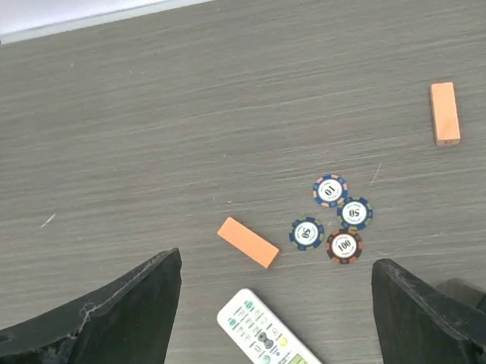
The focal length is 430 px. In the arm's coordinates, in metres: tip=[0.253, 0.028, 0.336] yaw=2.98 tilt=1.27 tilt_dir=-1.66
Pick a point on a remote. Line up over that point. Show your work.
Remote: pixel (272, 347)
Spot straight below the gripper: (352, 346)
Gap right in the image ≈ -0.079 m
Gap up in the image ≈ -0.002 m
Image right, in the arm's axes = (cos(yaw), sin(yaw)) = (cos(2.98), sin(2.98)) = (-0.987, 0.161)
Image up, in the arm's axes = (-sin(yaw), cos(yaw)) = (-0.161, -0.987)
Move = gap right × image right + gap up × image up = -0.079 × (-0.987, 0.161) + (-0.002) × (-0.161, -0.987) = (0.078, -0.011) m
Target = tip + move = (0.253, 0.028) + (0.078, -0.011) = (0.331, 0.017) m
Length of the move = √(0.078² + (-0.011)²) = 0.079 m
Lined up before the move (within 0.02 m)? 0.079 ≥ 0.02, so no
